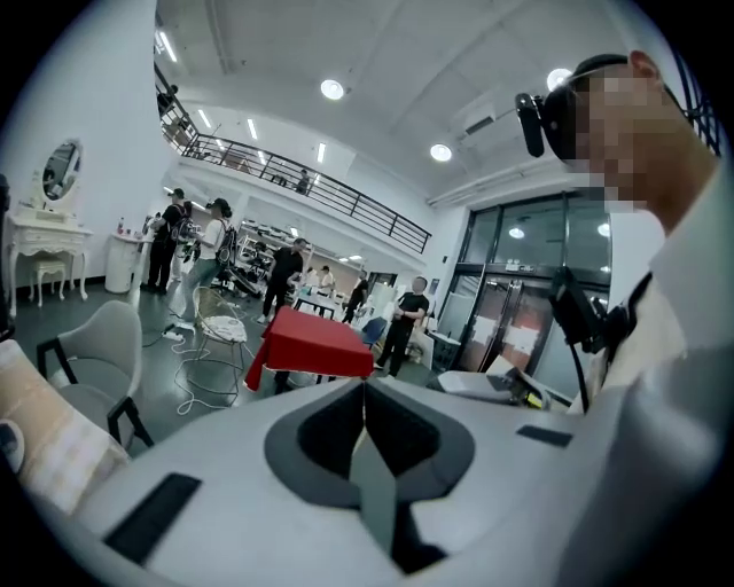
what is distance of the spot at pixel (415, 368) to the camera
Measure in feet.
Maybe 11.0 ft.
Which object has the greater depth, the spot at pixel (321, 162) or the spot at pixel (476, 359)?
It would be the spot at pixel (321, 162).
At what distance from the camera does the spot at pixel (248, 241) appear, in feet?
Depth: 12.5 ft.
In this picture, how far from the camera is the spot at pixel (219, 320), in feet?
That's 4.0 ft.
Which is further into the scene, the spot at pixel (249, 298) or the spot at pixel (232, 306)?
The spot at pixel (249, 298) is further.
